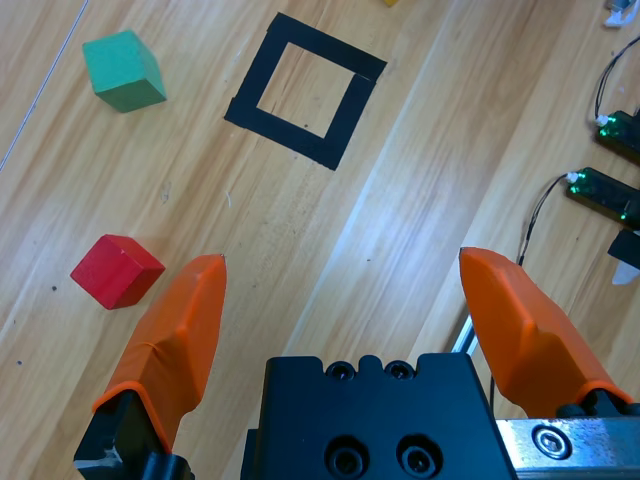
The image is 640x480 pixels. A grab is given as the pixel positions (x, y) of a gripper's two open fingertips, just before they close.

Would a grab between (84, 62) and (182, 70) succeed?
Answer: Yes

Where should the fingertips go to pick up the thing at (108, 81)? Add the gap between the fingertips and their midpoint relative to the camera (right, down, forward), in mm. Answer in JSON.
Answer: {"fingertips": [[89, 97], [180, 72]], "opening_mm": 78, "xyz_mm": [-151, -130, 319]}

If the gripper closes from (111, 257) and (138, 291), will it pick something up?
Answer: No

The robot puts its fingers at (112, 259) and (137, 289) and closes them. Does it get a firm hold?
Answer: No

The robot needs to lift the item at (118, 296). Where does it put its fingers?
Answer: [[82, 295], [173, 249]]

